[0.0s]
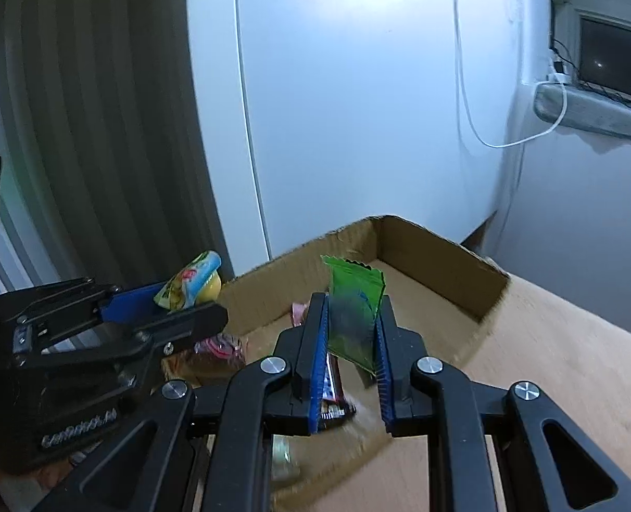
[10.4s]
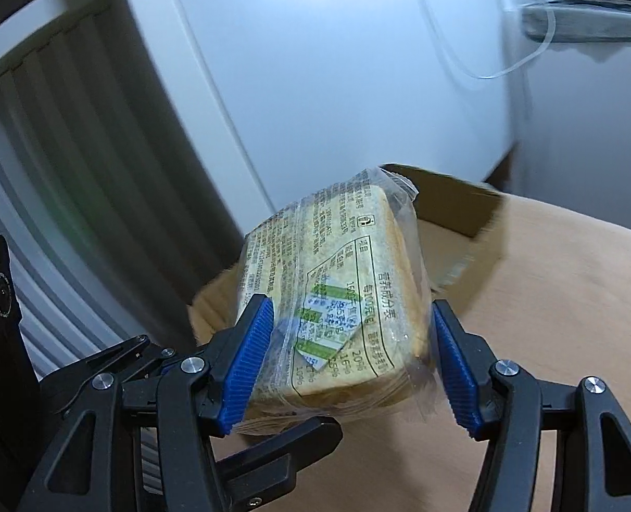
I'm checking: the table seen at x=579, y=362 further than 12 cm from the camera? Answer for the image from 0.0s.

yes

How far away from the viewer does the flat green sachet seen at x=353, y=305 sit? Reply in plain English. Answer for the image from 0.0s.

Approximately 10.7 cm.

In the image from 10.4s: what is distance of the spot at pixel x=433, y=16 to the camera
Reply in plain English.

Estimated at 34.4 cm.

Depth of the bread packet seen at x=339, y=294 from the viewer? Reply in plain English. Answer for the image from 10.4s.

About 11.1 cm.

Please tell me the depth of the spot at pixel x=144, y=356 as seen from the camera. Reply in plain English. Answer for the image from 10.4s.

The spot at pixel x=144, y=356 sits about 15.1 cm away.

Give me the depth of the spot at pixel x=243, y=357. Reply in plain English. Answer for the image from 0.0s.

Looks like 23.4 cm.

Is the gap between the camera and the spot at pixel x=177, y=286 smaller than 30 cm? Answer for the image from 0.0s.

yes

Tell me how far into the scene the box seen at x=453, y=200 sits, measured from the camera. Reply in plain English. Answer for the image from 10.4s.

Looks like 29.0 cm.

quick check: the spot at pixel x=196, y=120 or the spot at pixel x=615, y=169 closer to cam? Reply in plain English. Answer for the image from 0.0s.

The nearer one is the spot at pixel x=196, y=120.

